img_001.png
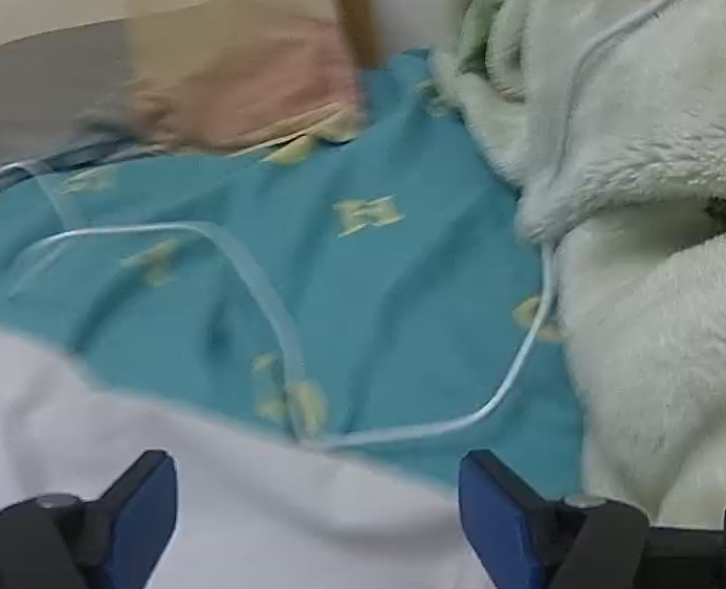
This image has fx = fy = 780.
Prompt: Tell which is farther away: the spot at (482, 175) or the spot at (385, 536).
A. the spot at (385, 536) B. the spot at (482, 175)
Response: B

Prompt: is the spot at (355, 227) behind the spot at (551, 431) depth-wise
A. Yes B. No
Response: A

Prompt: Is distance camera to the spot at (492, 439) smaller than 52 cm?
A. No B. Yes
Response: B

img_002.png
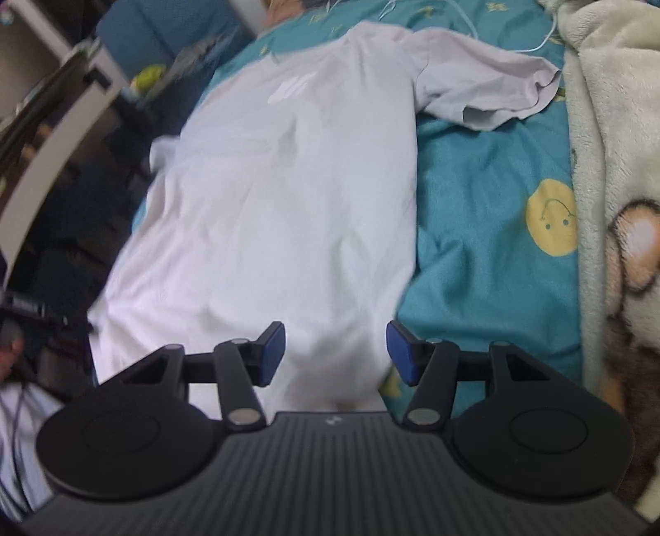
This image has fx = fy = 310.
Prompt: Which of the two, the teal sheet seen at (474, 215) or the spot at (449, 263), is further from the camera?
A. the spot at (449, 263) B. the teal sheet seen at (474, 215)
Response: B

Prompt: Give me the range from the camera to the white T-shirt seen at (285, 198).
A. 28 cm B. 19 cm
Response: A

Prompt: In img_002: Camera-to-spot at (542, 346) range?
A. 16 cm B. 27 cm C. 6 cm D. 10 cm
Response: A

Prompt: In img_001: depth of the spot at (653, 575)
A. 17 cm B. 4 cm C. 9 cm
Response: C

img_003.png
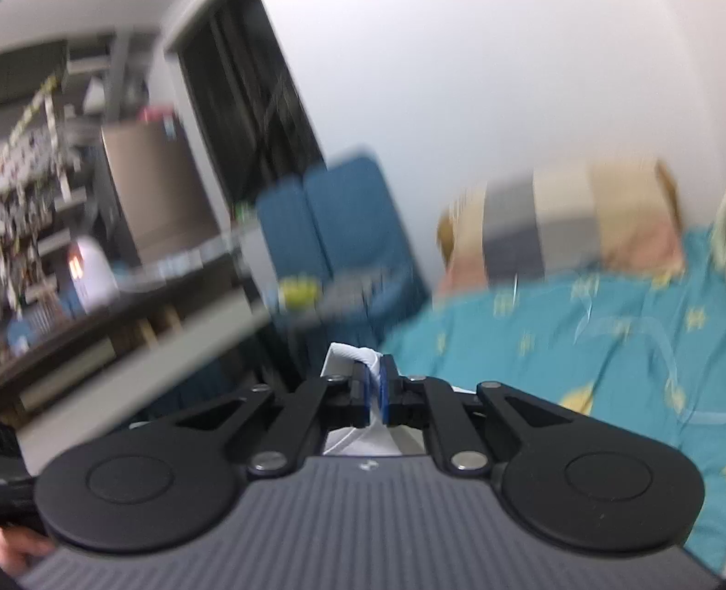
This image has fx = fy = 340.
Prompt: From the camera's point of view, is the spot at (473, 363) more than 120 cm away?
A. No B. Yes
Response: A

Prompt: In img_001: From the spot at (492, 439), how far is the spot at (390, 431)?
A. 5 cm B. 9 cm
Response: A

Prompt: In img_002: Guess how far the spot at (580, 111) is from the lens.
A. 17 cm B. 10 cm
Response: A

